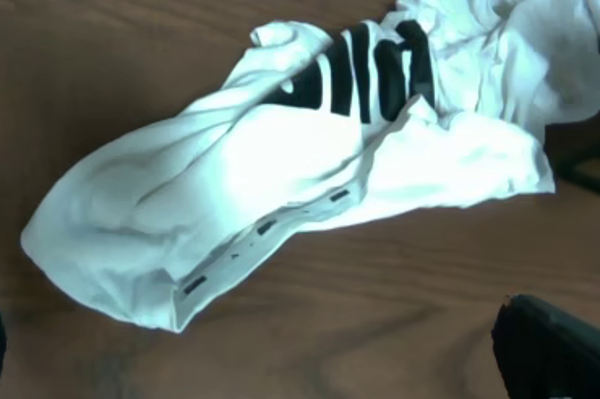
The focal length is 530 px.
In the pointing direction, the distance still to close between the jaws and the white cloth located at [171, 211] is 6.6 in.
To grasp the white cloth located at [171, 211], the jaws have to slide left.
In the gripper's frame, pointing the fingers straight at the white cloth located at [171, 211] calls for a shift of 1.7 in left and 3.5 in down.
